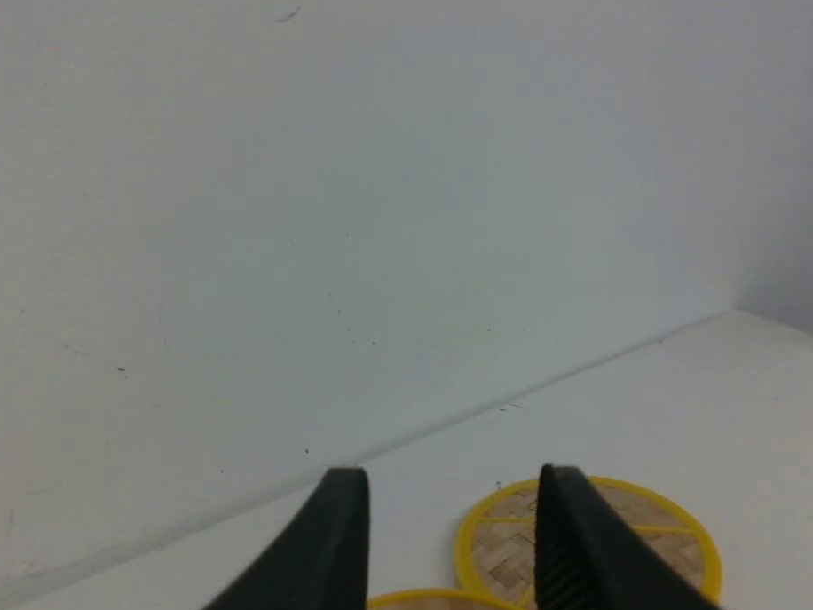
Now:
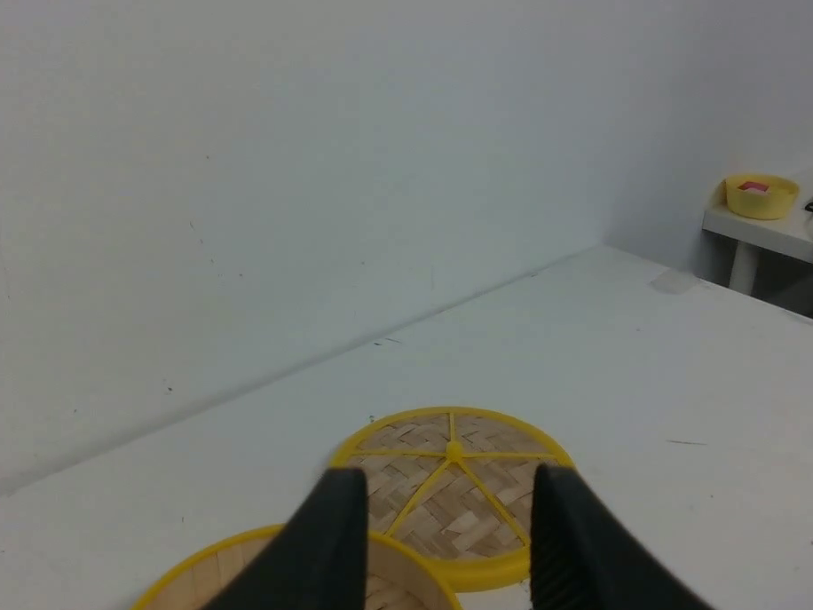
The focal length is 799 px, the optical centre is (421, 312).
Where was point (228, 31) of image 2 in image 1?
[367, 117]
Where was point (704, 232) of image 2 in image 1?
out of view
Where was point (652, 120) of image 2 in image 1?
[783, 182]
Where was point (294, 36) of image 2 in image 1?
[426, 118]
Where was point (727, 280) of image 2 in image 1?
out of view
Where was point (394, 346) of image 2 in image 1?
[519, 413]
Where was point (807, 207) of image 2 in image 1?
out of view
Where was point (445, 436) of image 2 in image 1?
hidden
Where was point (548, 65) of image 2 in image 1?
[673, 133]
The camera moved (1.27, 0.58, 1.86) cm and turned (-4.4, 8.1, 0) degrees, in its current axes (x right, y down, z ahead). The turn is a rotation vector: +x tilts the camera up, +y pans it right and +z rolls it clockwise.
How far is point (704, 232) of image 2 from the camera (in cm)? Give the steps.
Same point in image 1: out of view, so can't triangulate
Depth by eye ≈ 138.1 cm
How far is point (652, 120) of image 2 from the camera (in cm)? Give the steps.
Same point in image 1: (783, 182)
Lens distortion: small
Without the rotation = (783, 182) rotated by (4.4, -8.1, 0) degrees = (659, 126)
Parallax in x = 659 - 652 = 7 px, too small to triangulate
Depth by eye ≈ 113.7 cm
